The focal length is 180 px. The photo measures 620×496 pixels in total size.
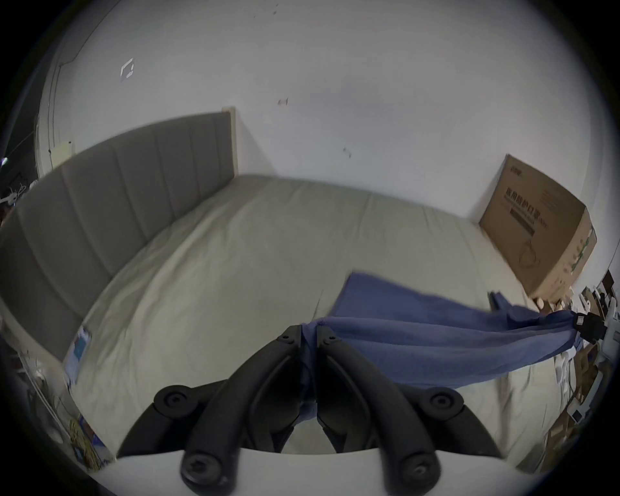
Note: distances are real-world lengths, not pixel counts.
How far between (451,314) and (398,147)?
2.471 feet

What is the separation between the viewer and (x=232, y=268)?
0.396 metres

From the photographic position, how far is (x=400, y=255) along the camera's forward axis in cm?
48.8

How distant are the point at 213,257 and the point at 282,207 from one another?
312mm

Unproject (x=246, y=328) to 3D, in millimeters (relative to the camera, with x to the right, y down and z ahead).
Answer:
(-112, 140, 292)

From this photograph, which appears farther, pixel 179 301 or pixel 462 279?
pixel 462 279

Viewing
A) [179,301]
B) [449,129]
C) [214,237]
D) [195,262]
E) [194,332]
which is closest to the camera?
[194,332]

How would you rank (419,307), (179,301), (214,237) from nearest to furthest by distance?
(179,301) → (419,307) → (214,237)

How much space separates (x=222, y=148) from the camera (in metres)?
0.714

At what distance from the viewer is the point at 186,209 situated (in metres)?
0.593

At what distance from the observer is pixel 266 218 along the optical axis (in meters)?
0.572

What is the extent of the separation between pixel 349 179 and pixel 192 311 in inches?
34.09

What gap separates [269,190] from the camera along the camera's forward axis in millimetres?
751

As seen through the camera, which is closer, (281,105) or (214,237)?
(214,237)

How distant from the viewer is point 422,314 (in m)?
0.326

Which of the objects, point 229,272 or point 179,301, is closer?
point 179,301

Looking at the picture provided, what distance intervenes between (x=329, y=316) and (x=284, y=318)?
83 mm

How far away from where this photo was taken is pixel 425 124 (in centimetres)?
61.3

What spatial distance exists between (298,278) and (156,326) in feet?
1.047

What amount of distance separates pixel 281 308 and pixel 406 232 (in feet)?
1.653

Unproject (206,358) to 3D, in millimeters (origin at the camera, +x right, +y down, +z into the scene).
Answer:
(-171, 182, 236)

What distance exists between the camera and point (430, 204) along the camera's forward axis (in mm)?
856

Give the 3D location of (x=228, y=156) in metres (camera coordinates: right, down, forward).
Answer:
(-0.407, -0.458, 0.783)
